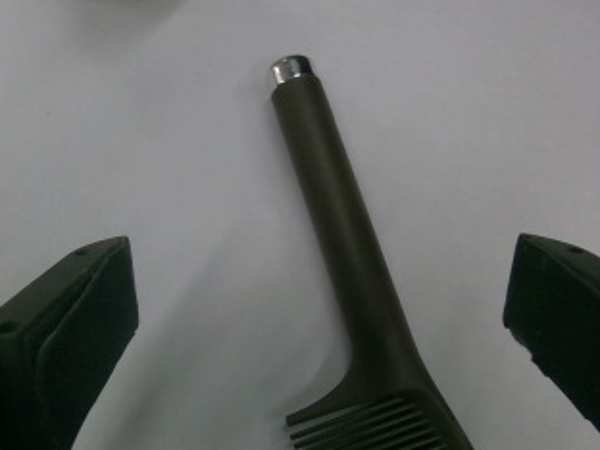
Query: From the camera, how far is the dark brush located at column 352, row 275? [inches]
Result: I'd estimate 5.1 inches.
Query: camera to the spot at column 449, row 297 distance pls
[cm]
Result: That's 15.1 centimetres.
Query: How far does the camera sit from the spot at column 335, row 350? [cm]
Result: That's 13.8 centimetres.
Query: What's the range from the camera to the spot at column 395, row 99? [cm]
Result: It's roughly 17.2 centimetres from the lens.
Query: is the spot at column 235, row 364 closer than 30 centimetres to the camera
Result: Yep
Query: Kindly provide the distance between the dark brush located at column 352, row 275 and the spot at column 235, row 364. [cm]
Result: Roughly 4.7 centimetres.
